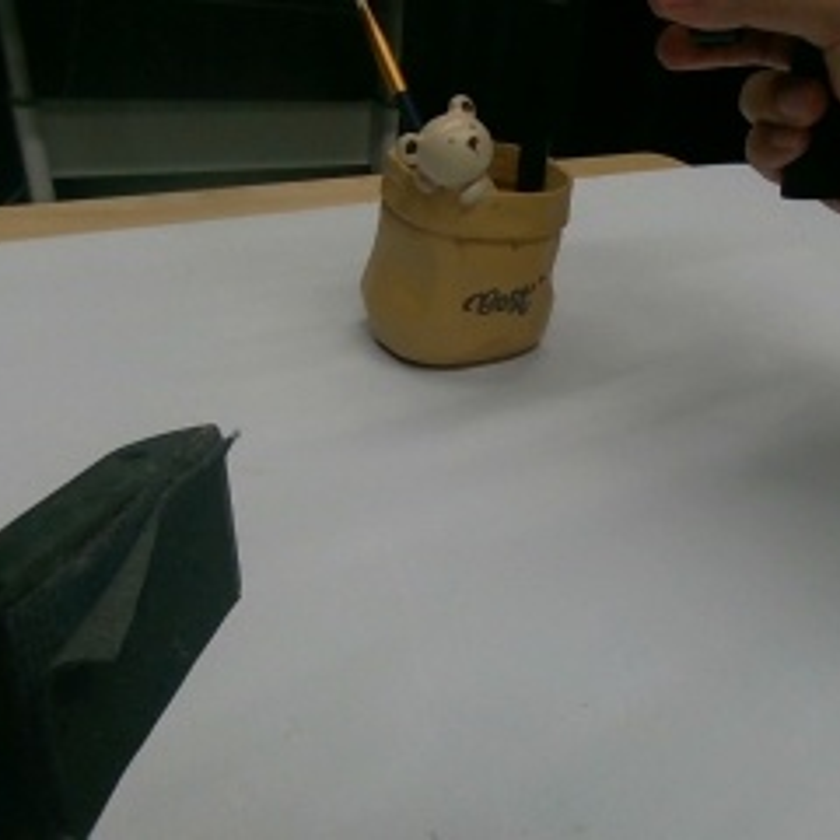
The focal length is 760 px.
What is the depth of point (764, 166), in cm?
28.5
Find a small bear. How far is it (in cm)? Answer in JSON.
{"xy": [449, 152], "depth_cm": 26.5}
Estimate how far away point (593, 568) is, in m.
0.24
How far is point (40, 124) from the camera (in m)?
1.47
